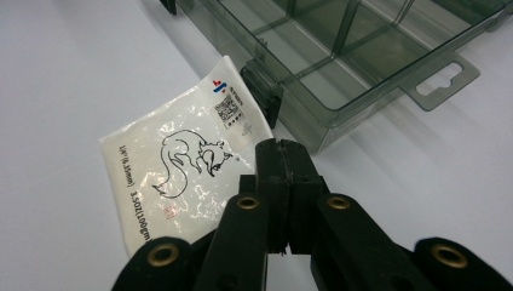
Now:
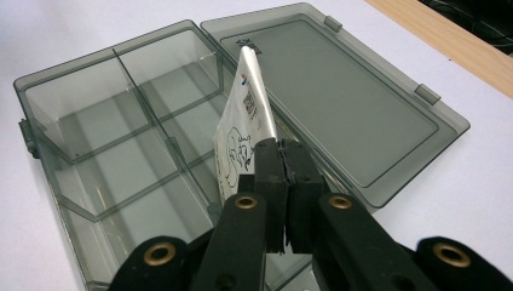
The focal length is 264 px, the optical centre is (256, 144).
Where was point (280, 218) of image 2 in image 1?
on the gripper
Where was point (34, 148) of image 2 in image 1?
out of view
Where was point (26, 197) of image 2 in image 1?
[147, 35]
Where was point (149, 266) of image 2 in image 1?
on the gripper
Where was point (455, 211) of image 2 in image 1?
out of view
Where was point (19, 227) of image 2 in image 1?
[149, 55]
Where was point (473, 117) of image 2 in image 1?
out of view
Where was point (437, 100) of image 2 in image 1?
out of view
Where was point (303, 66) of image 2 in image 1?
out of view
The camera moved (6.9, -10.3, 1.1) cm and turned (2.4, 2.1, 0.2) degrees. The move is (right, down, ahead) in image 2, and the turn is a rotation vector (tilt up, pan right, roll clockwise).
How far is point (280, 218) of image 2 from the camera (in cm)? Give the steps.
In image 1: it moves with the camera, so can't triangulate
Depth ≈ 7.7 cm
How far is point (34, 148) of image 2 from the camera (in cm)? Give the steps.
In image 1: out of view, so can't triangulate
Depth ≈ 15.8 cm
